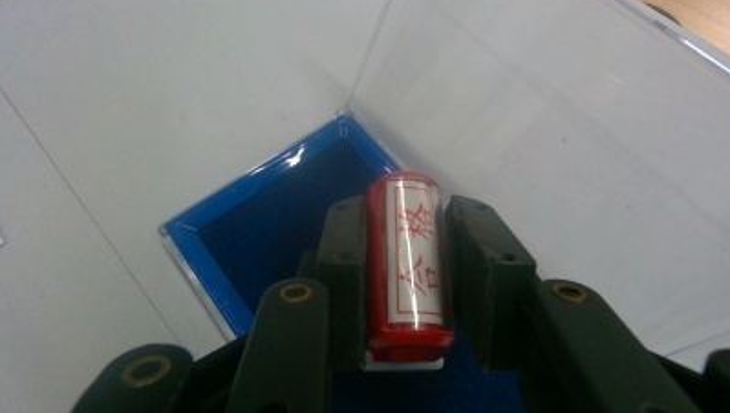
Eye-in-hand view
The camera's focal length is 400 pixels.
the red stamp at pixel x=407, y=264 distance from viewpoint = 8.5 centimeters
pixel x=628, y=66 camera range = 20.8 centimeters
d(the red stamp at pixel x=407, y=264, pixel x=161, y=44) = 18.4 centimeters
d(pixel x=628, y=66, pixel x=191, y=119) = 22.3 centimeters
